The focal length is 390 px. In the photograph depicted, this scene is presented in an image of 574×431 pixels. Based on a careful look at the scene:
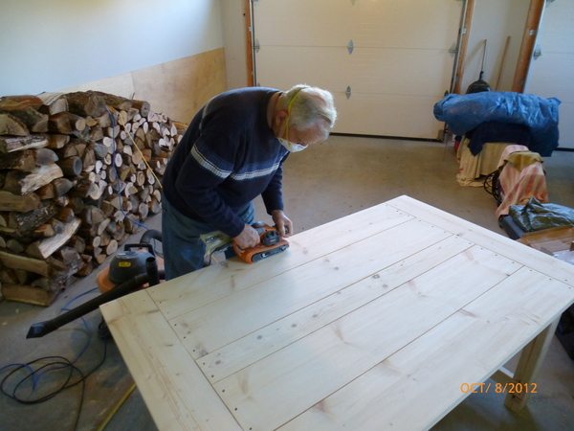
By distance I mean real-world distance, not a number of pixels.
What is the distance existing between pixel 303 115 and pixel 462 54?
13.9 feet

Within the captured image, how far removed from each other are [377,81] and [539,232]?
3125mm

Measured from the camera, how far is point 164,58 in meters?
3.74

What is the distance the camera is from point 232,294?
1.28m

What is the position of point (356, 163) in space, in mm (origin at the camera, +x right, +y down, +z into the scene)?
(770, -579, 4336)

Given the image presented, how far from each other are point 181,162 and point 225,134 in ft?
0.97

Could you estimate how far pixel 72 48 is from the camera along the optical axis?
8.66 feet

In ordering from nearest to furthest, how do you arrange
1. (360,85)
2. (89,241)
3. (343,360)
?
(343,360), (89,241), (360,85)

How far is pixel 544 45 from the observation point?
14.1 ft

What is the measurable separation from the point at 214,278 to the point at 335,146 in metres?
3.82

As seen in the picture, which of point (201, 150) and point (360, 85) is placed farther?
point (360, 85)

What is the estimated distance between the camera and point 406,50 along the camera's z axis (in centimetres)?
471

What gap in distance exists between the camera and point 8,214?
6.61 ft

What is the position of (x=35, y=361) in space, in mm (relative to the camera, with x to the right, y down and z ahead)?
(-1202, 698, 1870)

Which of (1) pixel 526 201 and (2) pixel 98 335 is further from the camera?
(1) pixel 526 201

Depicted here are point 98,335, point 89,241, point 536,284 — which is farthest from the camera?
point 89,241

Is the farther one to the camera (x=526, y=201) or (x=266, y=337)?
(x=526, y=201)

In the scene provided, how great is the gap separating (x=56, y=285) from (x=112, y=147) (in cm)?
90

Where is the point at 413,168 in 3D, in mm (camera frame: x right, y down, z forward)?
(1361, -508, 4195)

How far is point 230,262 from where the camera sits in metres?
1.44

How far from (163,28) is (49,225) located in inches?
94.2

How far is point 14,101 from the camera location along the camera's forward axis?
2055 mm

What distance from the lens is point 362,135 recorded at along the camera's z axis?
5.26 m
